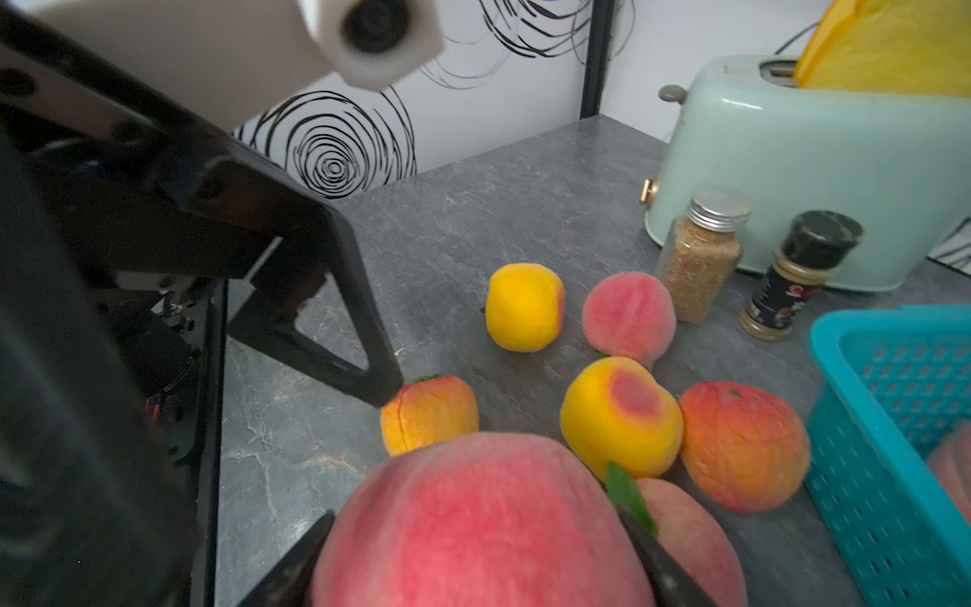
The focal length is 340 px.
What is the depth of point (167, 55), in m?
0.084
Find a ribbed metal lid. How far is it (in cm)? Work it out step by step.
Location: (719, 209)
Endpoints: (715, 231), (724, 188)
Apparent span = sqrt((724 - 715)**2 + (231 - 188)**2) = 44 px
Actual span ~ 3.6 cm
Distance from the camera = focal length * actual span / apparent span = 340 * 3.6 / 44 = 27.8 cm
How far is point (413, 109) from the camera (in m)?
0.596
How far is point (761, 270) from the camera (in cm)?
34.3
